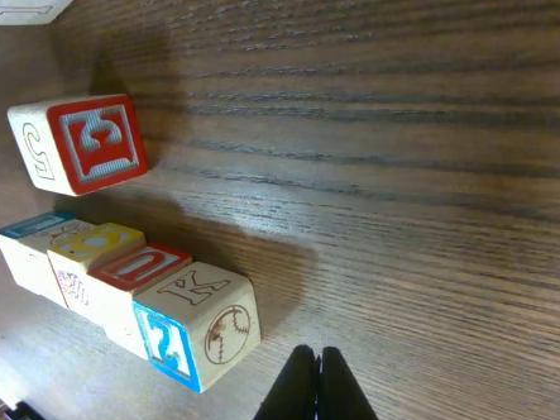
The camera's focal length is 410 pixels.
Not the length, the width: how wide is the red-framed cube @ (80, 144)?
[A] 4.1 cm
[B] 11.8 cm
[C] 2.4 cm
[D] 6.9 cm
A
